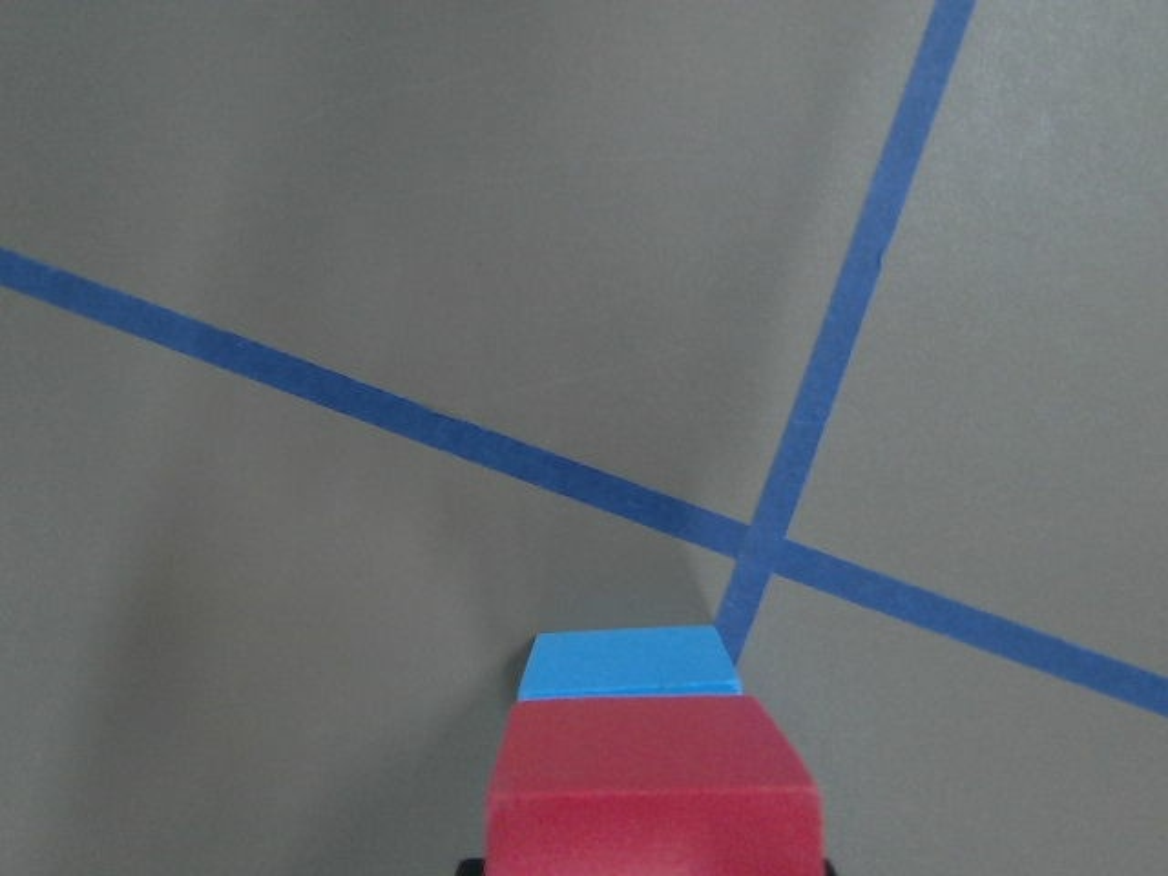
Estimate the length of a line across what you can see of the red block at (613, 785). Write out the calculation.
Physical span ~ 4.9 cm
Edge pixels: (491, 785), (814, 785)
Span in the image = 814 - 491 = 323 px
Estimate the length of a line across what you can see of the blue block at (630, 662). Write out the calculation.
Physical span ~ 4.9 cm
Edge pixels: (527, 665), (729, 660)
Span in the image = sqrt((729 - 527)**2 + (665 - 660)**2) = 202 px
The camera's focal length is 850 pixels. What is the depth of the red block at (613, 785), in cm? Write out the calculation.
Distance from the camera = focal length * physical span / span in the image = 850 * 4.9 / 323 = 12.9 cm
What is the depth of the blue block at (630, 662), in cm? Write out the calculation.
Distance from the camera = focal length * physical span / span in the image = 850 * 4.9 / 202 = 20.6 cm
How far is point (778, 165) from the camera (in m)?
0.226
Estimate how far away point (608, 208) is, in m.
0.228
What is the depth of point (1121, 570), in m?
0.228
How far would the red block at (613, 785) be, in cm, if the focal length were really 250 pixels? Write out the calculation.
Distance from the camera = focal length * physical span / span in the image = 250 * 4.9 / 323 = 3.8 cm
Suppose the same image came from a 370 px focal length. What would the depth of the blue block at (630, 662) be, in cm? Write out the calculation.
Distance from the camera = focal length * physical span / span in the image = 370 * 4.9 / 202 = 9.0 cm
